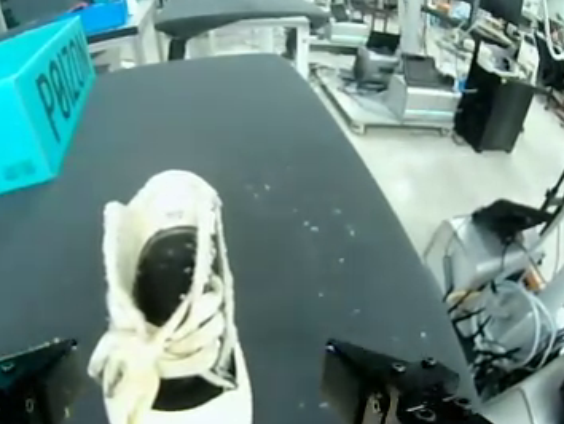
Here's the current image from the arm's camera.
(1) What is the direct line distance between the shoe at pixel <169, 316> and the surface at <180, 26>?
Solution: 1.280 m.
(2) What is the direct line distance between the surface at <403, 310> and the surface at <389, 247>?
Solution: 0.070 m.
(3) What is the direct line distance between the surface at <394, 308> and the surface at <211, 266>?
Solution: 0.176 m.
(4) What is the direct line distance between the surface at <42, 179> and the surface at <389, 305>?
Solution: 0.433 m.
